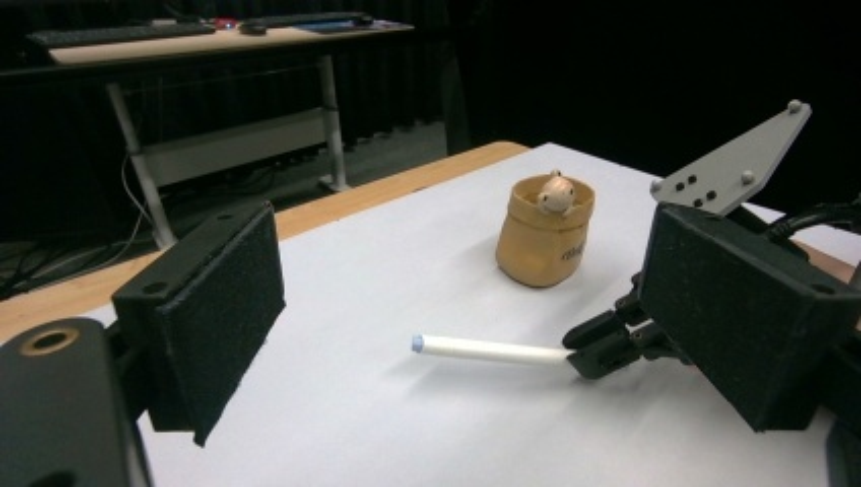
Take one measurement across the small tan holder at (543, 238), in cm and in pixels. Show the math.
True span ≈ 7.1 cm
Edge pixels: (506, 220), (584, 241)
Apparent span = √((584 - 506)² + (241 - 220)²) = 81 px
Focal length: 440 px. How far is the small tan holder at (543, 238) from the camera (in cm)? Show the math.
Distance from the camera = focal length · true span / apparent span = 440 · 7.1 / 81 = 38.6 cm
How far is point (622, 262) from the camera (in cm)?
42.9
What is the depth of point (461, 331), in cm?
35.2
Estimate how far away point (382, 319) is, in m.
0.365
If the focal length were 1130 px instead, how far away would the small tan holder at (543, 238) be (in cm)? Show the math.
Distance from the camera = focal length · true span / apparent span = 1130 · 7.1 / 81 = 99.0 cm
